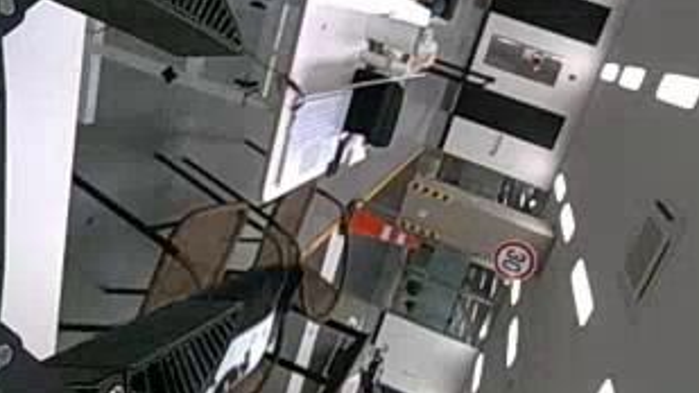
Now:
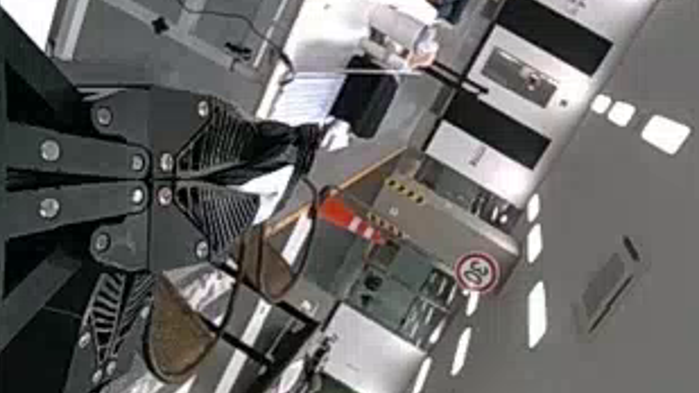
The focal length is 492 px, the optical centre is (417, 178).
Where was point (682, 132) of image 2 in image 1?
[696, 85]
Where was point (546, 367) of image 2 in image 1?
[600, 342]
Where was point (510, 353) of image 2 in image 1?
[561, 335]
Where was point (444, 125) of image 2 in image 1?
[457, 120]
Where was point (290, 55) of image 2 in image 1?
[297, 80]
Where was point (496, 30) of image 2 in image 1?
[492, 17]
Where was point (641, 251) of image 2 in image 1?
[675, 212]
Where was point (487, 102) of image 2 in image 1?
[495, 91]
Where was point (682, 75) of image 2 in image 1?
[687, 28]
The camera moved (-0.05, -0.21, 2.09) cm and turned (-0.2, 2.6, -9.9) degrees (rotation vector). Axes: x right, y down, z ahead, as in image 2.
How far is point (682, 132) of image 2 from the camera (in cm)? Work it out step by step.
Match in image 1: (696, 85)
Lens distortion: small
Corrected for the turn = (696, 85) rotated by (0.2, -2.6, 9.9) degrees = (679, 132)
Shift in x = 679 - 682 = -3 px, too small to triangulate
Depth by eye ≈ 446.4 cm
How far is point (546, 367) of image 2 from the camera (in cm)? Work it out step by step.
Match in image 1: (600, 342)
Lens distortion: small
Corrected for the turn = (600, 342) rotated by (0.2, -2.6, 9.9) degrees = (545, 364)
Shift in y = 364 - 367 = -3 px, too small to triangulate
Depth by eye ≈ 442.4 cm
